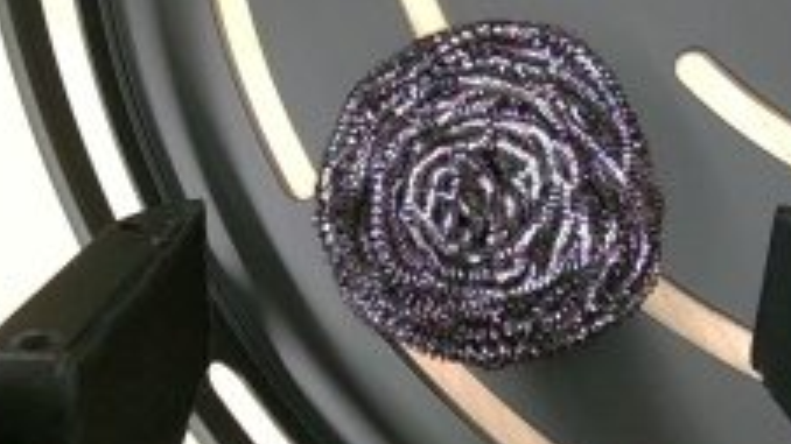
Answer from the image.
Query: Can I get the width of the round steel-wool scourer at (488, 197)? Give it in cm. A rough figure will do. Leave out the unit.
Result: 5
